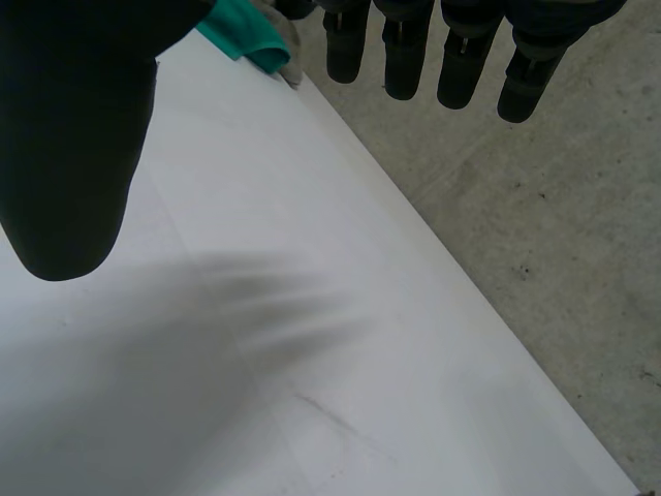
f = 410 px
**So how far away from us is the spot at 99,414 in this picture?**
5.9 inches

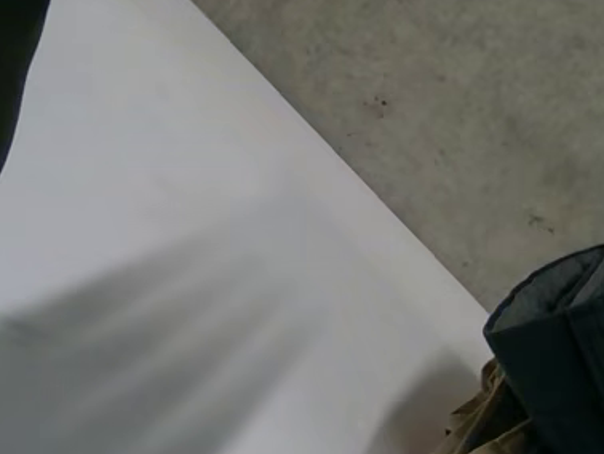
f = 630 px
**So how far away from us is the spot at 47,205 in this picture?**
11.6 inches

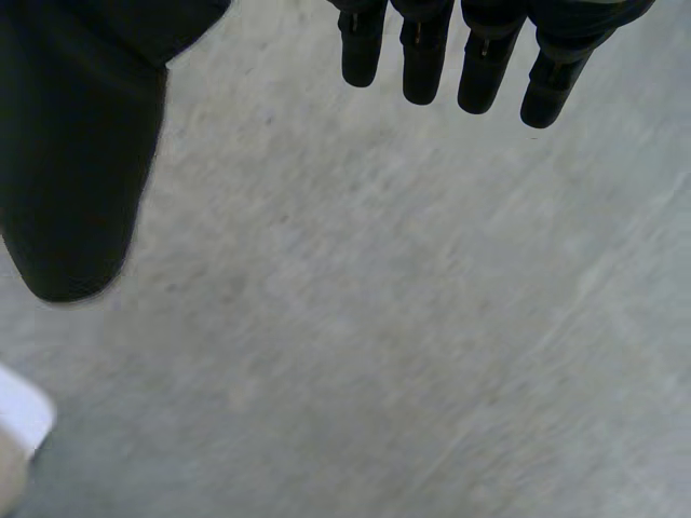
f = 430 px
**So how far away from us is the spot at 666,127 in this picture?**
30.2 inches

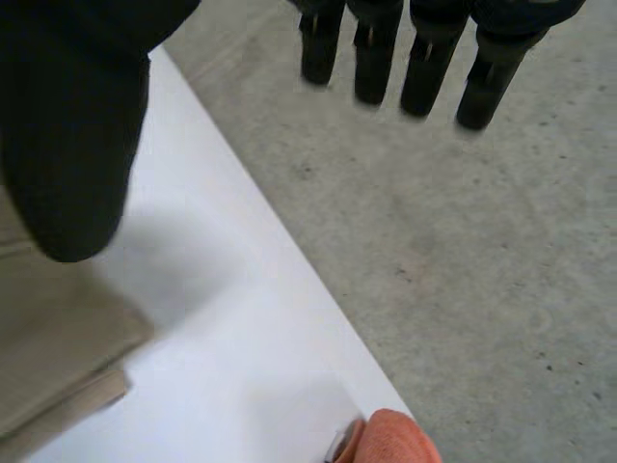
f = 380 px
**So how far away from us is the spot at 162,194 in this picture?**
12.4 inches

